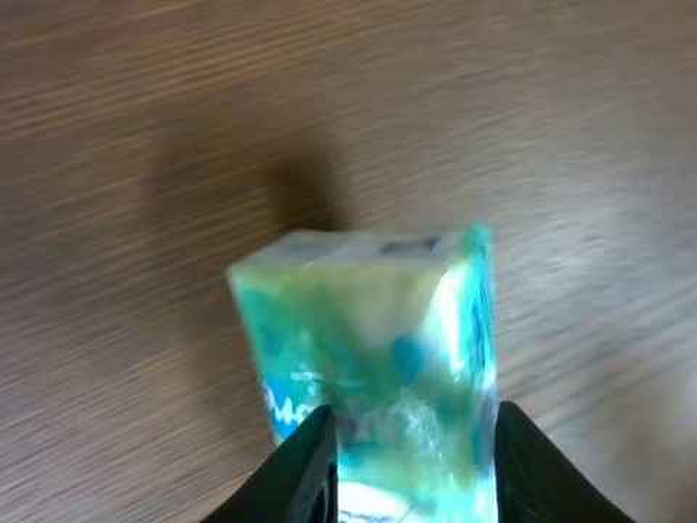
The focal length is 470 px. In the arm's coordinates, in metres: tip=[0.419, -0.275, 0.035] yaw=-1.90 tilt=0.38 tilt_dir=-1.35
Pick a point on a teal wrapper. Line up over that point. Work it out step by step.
Teal wrapper: pixel (365, 304)
Spot straight below the gripper: (415, 429)
Gap right in the image ≈ -0.011 m
Gap up in the image ≈ 0.028 m
Image right, in the arm's axes = (cos(yaw), sin(yaw)) = (cos(-1.90), sin(-1.90)) = (-0.323, -0.946)
Image up, in the arm's axes = (-sin(yaw), cos(yaw)) = (0.946, -0.323)
Move = gap right × image right + gap up × image up = -0.011 × (-0.323, -0.946) + 0.028 × (0.946, -0.323) = (0.030, 0.001) m
New position = tip + move = (0.419, -0.275) + (0.030, 0.001) = (0.449, -0.274) m
Length of the move = √(0.030² + 0.001²) = 0.030 m
Already lined up (within 0.02 m)? 0.030 ≥ 0.02, so no
